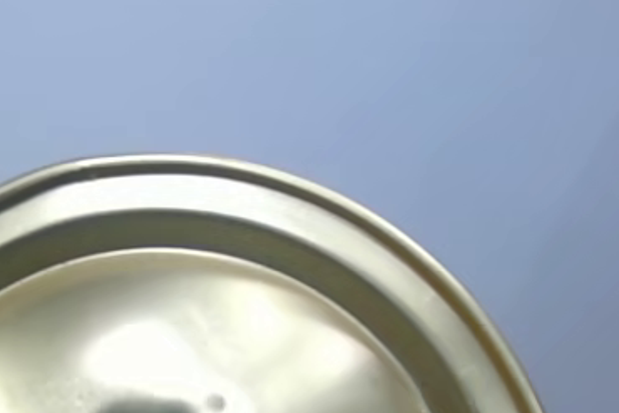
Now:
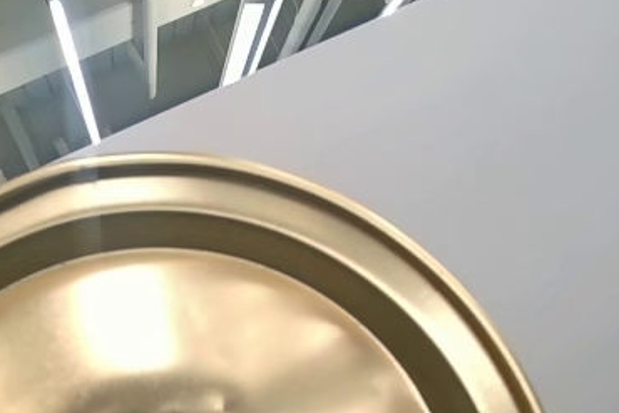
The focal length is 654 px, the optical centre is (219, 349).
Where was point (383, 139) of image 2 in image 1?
out of view
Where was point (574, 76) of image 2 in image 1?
out of view
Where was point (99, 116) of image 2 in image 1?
out of view
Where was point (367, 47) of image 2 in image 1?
out of view
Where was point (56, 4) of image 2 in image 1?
out of view
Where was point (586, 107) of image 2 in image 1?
out of view
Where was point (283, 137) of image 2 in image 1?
out of view
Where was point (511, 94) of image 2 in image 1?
out of view
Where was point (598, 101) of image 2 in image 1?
out of view
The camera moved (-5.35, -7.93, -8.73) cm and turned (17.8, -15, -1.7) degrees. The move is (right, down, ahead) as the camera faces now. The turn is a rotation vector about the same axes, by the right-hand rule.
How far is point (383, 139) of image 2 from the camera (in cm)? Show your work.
In image 1: out of view, so can't triangulate
Estimated depth ≈ 41.3 cm
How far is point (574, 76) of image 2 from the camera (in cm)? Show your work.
In image 1: out of view, so can't triangulate
Estimated depth ≈ 42.5 cm
